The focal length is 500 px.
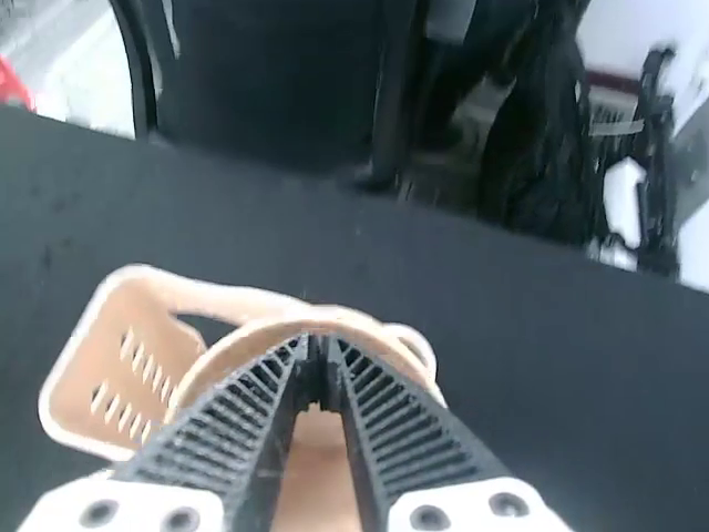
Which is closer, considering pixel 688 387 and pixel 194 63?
pixel 688 387

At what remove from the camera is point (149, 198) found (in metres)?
0.434

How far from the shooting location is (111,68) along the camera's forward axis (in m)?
1.694

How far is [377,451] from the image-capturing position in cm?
9.0

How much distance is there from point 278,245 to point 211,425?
0.323 meters

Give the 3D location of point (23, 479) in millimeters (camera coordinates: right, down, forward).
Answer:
(-208, 141, 322)

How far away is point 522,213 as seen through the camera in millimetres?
900

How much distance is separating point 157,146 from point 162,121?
275mm

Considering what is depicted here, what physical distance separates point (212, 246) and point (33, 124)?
0.229m

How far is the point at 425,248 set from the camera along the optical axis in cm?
40.8

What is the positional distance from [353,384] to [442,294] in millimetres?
289

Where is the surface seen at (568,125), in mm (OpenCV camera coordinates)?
(363, -220, 834)

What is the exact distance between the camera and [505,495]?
77mm

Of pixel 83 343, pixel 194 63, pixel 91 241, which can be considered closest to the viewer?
pixel 83 343

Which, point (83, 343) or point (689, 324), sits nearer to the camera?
point (83, 343)

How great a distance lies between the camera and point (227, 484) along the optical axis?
3.22 inches

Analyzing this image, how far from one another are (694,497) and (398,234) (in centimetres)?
26.8

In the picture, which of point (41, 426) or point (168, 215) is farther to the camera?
point (168, 215)

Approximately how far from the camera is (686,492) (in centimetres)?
32.2

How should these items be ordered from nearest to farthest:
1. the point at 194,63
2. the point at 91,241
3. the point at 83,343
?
the point at 83,343 → the point at 91,241 → the point at 194,63

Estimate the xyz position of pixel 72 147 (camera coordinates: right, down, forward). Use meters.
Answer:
(-0.252, -0.102, 0.462)

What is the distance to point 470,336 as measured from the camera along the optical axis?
0.373m

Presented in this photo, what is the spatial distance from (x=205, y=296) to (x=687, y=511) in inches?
12.84
